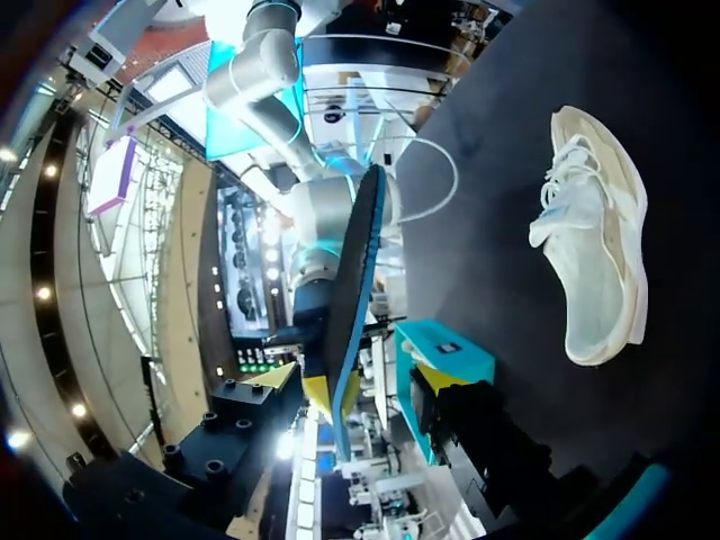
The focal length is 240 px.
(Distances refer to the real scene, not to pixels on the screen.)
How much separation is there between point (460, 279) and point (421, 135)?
0.491 m

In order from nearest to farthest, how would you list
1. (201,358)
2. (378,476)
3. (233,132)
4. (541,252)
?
(541,252), (233,132), (378,476), (201,358)

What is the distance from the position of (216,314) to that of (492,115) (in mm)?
6911

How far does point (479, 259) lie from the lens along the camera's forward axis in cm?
48.0

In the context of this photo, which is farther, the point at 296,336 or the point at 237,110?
the point at 237,110

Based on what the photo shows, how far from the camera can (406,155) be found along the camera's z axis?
83.9cm

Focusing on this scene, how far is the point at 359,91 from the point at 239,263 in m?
5.484

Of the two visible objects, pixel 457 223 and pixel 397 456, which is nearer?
pixel 457 223

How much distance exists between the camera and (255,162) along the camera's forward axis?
4.490 metres

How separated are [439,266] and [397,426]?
4.573ft

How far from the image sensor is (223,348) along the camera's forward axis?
18.793 ft

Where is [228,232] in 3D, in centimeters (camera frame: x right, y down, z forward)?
(-362.3, -122.3, 594.7)

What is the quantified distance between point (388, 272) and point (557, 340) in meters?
2.548

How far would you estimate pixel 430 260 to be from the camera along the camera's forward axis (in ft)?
2.510

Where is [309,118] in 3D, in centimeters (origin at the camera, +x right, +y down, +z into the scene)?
(-80.4, -265.4, 333.7)

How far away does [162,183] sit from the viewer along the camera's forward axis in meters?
3.791

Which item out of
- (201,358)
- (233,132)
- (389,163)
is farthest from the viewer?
(201,358)

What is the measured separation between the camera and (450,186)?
563 millimetres

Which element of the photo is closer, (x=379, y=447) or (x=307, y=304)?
(x=307, y=304)

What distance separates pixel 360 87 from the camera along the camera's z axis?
4.630 ft

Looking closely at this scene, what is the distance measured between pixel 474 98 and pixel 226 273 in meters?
6.936

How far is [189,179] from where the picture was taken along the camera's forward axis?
4.590m

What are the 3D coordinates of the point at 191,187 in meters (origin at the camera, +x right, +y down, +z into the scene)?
(-4.239, -2.263, 4.706)
